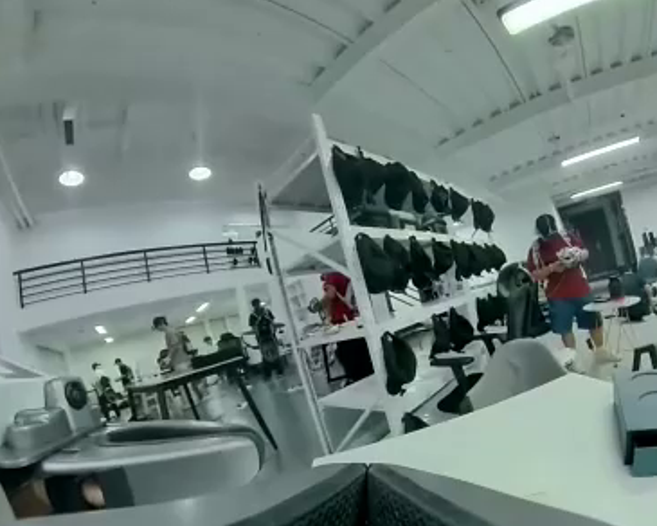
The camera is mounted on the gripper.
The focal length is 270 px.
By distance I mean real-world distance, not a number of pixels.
direct distance point (366, 251)–point (578, 267): 2.33 m
point (463, 101) vs point (578, 267) nearer: Point (578, 267)
measured distance point (533, 480) to point (578, 305): 2.62 m
depth at point (578, 305): 1.95 m
range point (488, 325) to point (463, 101): 2.33 m
further back: point (546, 292) or point (533, 480): Point (546, 292)
range to point (366, 251): 1.11 m
camera depth of point (488, 325): 1.80 m
